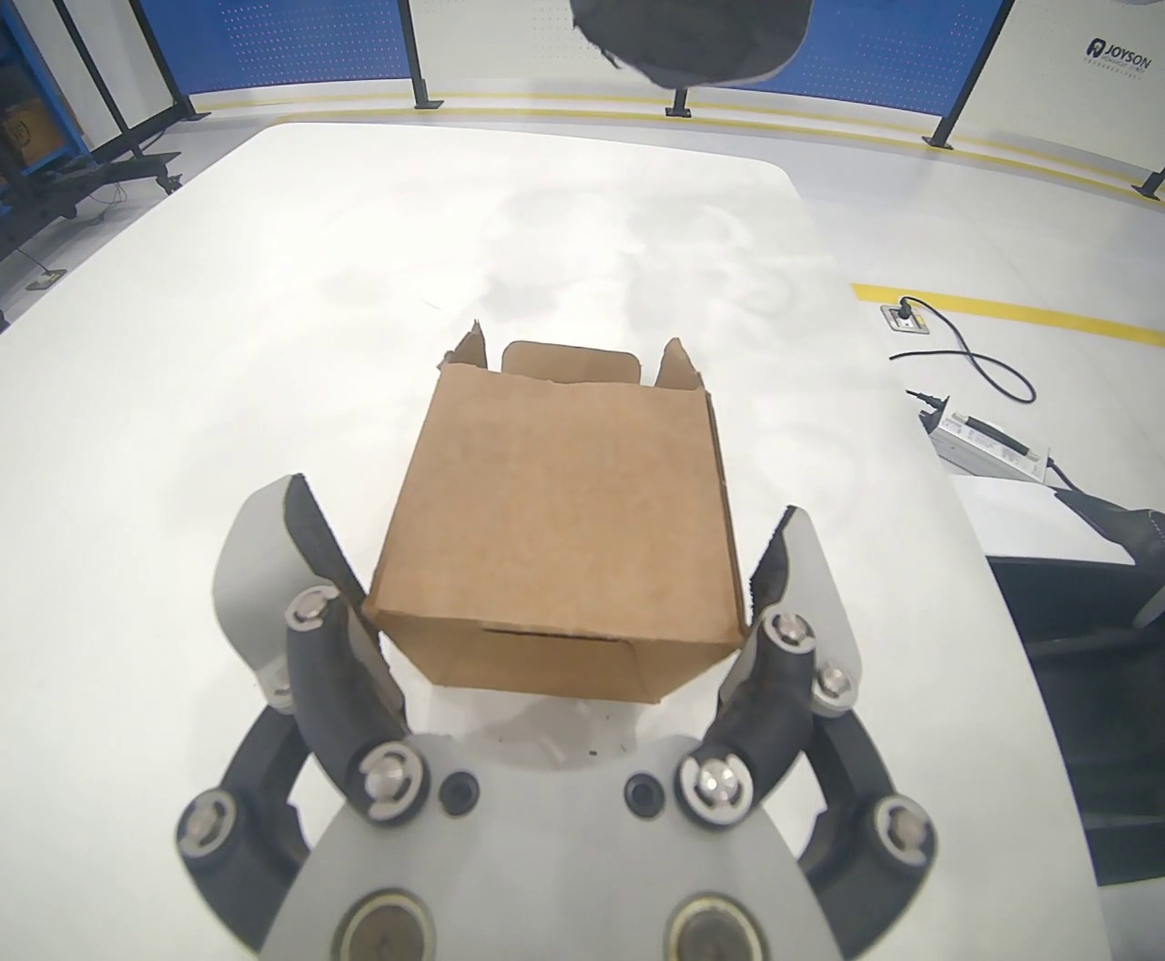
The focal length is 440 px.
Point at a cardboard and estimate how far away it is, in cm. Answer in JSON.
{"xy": [560, 549], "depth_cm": 10.0}
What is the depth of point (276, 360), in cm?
25.1
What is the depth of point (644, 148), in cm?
46.4
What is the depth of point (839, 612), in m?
0.088
